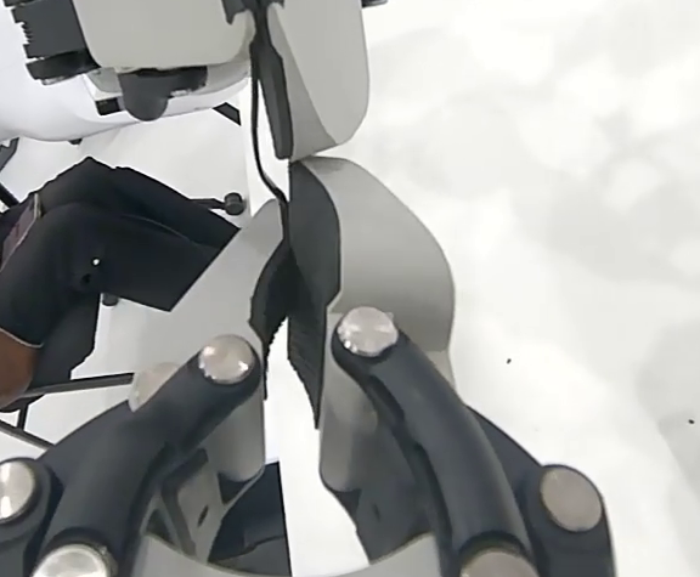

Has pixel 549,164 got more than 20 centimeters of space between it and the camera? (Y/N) Y
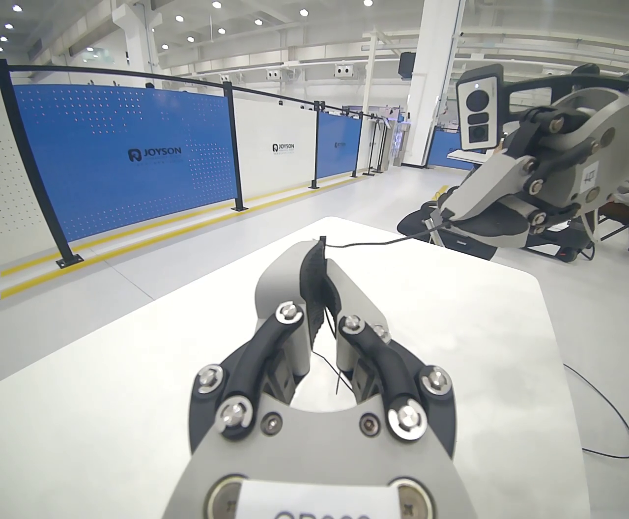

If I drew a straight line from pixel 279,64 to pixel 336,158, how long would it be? 301.6 centimeters
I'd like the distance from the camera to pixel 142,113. 153.0 centimeters
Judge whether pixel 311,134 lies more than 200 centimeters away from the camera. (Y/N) Y
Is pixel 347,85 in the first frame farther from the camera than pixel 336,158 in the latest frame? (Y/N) N
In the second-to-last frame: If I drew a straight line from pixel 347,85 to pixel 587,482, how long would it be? 7.3 centimeters
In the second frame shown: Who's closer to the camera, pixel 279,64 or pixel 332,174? pixel 332,174
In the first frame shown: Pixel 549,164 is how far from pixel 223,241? 83.8 centimeters
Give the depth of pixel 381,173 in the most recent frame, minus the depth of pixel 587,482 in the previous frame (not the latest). 480.4 centimeters
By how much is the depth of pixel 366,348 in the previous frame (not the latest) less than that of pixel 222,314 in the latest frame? 28.4 centimeters
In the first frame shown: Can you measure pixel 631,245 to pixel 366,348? 21.6 centimeters
